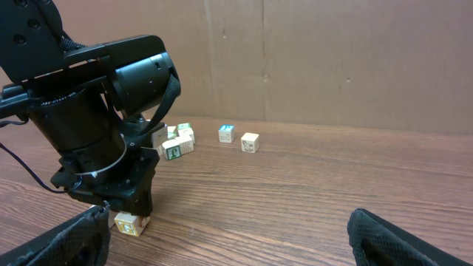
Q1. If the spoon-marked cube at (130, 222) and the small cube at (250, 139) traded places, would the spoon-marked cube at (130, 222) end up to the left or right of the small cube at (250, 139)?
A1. right

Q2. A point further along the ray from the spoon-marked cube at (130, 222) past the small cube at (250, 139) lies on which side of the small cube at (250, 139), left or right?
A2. right

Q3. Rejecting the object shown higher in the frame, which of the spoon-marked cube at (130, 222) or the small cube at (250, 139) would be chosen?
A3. the spoon-marked cube

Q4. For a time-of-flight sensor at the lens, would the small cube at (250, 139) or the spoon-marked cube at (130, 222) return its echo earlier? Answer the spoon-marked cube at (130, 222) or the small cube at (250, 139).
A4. the spoon-marked cube

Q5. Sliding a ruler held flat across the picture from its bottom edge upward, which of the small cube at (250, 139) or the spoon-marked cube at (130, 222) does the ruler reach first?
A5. the spoon-marked cube

